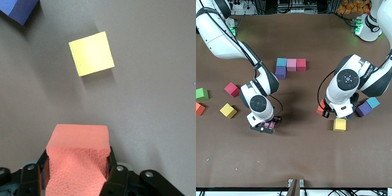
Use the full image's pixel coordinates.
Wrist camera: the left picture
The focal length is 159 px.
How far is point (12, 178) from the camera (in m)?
0.109
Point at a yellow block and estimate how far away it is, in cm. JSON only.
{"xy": [91, 53], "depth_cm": 26.3}
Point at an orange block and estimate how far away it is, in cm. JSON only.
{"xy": [77, 157], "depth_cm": 13.2}
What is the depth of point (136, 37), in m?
0.313
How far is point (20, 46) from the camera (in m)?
0.321
